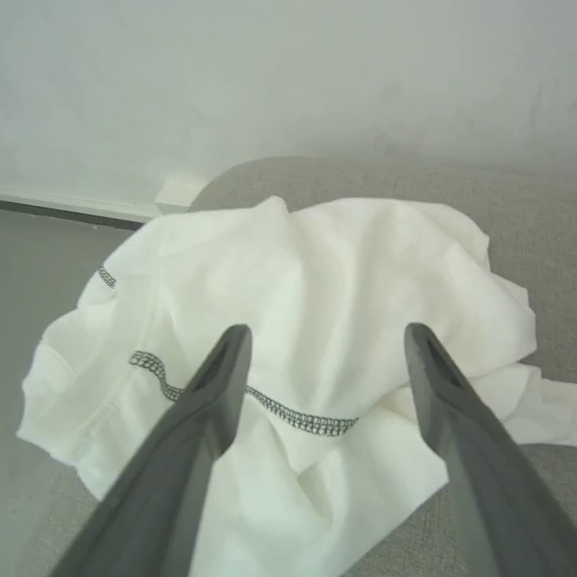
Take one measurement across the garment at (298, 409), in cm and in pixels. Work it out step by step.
Actual size ≈ 20.2 cm
Endpoints: (191, 213), (374, 546)
Size in the image = √((374 − 191)² + (546 − 213)²) = 380 px
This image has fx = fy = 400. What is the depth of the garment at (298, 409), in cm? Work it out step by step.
Distance from the camera = focal length × actual size / size in the image = 400 × 20.2 / 380 = 21.3 cm
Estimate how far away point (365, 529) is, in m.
0.159
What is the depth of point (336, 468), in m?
0.164
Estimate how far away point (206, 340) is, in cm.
19.3
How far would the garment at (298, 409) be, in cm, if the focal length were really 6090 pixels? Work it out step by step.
Distance from the camera = focal length × actual size / size in the image = 6090 × 20.2 / 380 = 323.7 cm
